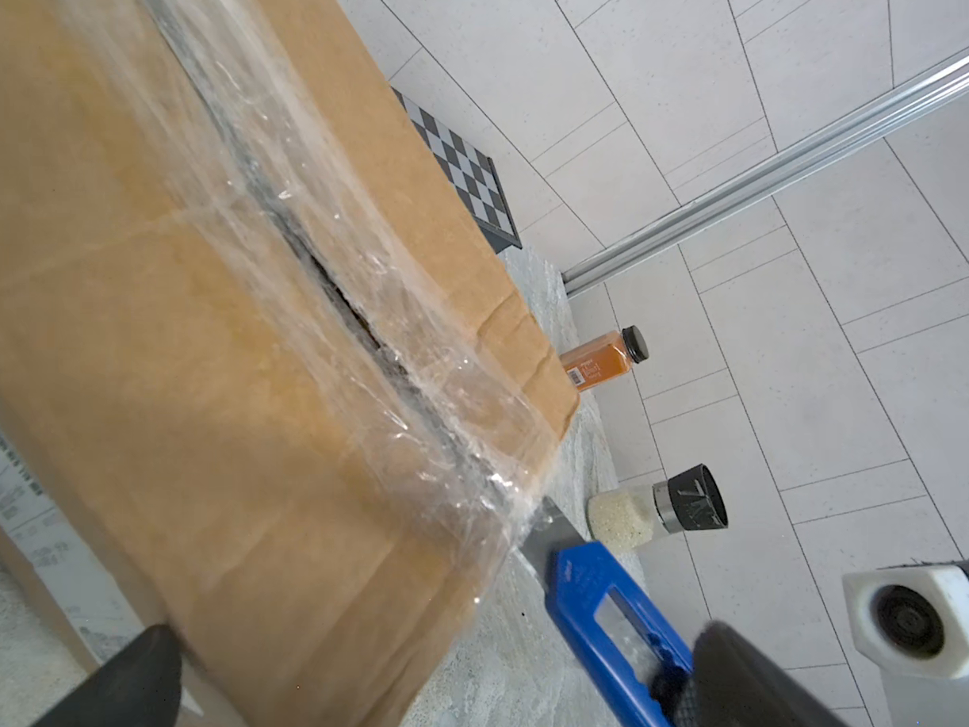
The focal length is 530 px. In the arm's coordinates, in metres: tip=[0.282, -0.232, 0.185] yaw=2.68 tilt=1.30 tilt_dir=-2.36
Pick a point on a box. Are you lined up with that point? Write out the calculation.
Box: at (162, 300)
Going straight down, the gripper lands at: (377, 666)
Error right in the picture: about -0.058 m
Error up in the picture: about 0.048 m
Picture right, in the arm's axes = (cos(yaw), sin(yaw)) = (cos(2.68), sin(2.68)) = (-0.895, 0.445)
Picture up, in the arm's axes = (-sin(yaw), cos(yaw)) = (-0.445, -0.895)
Move = error right * picture right + error up * picture up = -0.058 * (-0.895, 0.445) + 0.048 * (-0.445, -0.895) = (0.031, -0.069) m
Target = tip + move = (0.282, -0.232) + (0.031, -0.069) = (0.313, -0.301) m
Length of the move = sqrt(0.031^2 + (-0.069)^2) = 0.076 m
Lined up (within 0.02 m)? 0.076 >= 0.02, so no
